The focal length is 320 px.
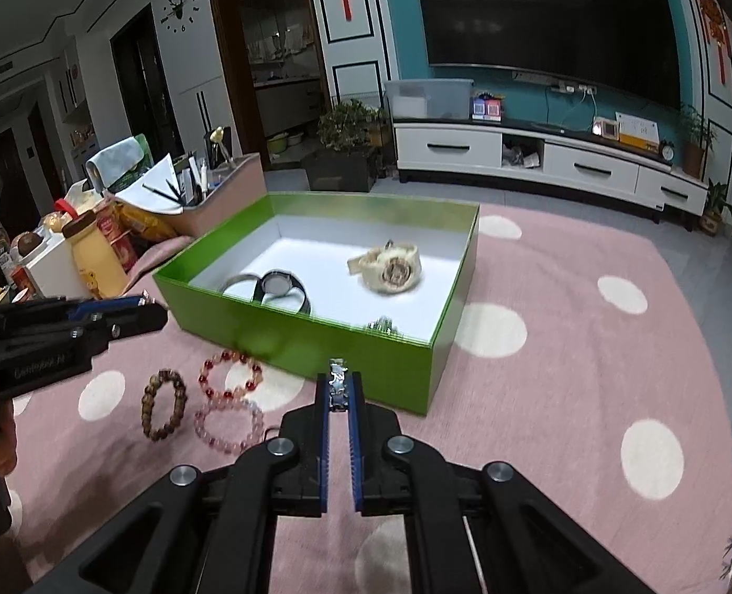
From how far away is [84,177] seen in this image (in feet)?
9.015

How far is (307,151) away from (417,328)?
3.097 meters

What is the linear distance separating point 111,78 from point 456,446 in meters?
4.289

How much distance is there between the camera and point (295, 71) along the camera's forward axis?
3.313 metres

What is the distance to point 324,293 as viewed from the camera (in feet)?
1.111

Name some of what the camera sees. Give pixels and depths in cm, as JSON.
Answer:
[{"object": "cream watch", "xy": [390, 270], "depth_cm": 31.1}, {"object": "pink spotted cloth", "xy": [580, 379], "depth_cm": 21.6}, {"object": "dark-strapped watch", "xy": [282, 287], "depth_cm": 32.9}]

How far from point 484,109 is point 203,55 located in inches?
90.55

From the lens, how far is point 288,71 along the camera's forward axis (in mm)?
3329

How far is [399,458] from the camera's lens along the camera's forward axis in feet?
0.234

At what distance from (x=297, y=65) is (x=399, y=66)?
2.438 metres

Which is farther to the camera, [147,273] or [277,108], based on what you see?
[277,108]

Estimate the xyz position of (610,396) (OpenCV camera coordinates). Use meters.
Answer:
(0.200, 0.078, 0.196)

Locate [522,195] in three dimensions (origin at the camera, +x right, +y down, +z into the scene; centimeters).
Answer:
(88.6, -56.7, 160.2)

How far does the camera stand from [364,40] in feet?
5.133

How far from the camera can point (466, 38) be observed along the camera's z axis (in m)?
1.349

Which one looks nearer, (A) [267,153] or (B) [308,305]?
(B) [308,305]

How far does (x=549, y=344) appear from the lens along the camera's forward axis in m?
0.250

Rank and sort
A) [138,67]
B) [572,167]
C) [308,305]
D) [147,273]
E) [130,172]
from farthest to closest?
1. [138,67]
2. [572,167]
3. [130,172]
4. [147,273]
5. [308,305]
